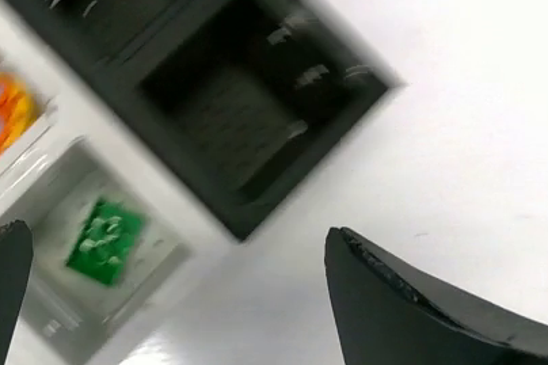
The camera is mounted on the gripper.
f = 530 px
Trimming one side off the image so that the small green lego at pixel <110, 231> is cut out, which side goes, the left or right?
left
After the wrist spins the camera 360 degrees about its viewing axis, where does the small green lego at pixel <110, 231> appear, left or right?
left
